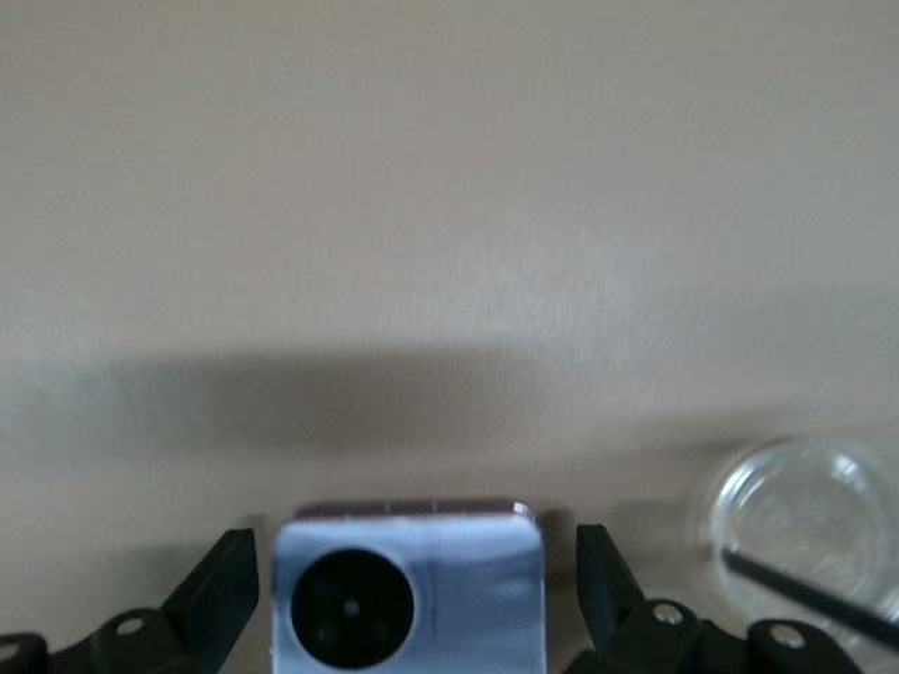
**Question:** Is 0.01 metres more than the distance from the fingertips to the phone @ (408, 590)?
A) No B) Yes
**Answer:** A

